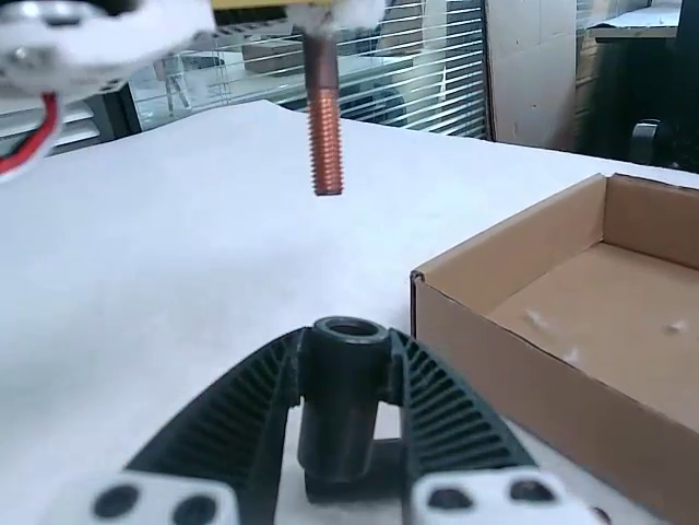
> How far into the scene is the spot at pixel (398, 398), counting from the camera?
112 millimeters
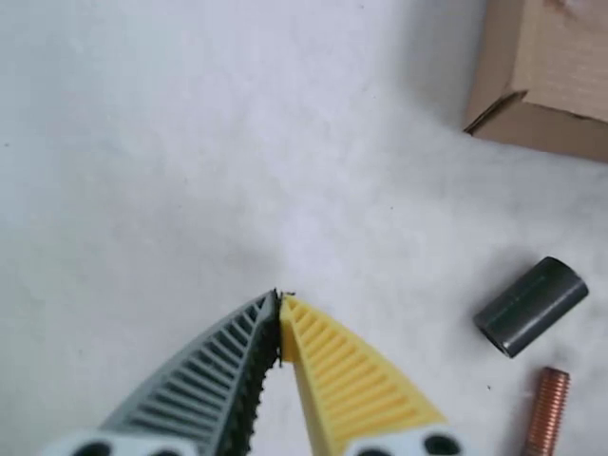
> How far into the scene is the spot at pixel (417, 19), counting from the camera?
164 millimeters
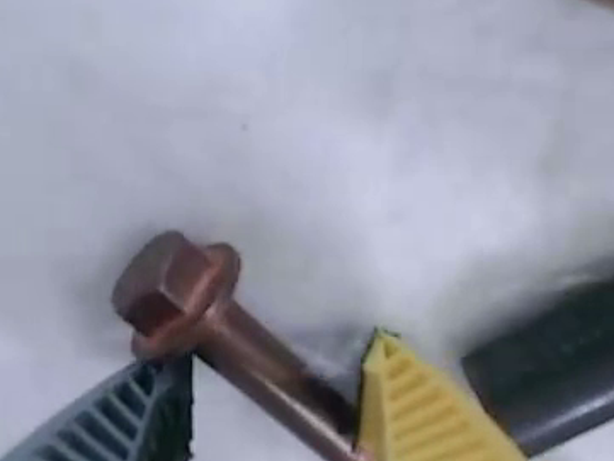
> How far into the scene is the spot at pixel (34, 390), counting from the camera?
125 millimeters
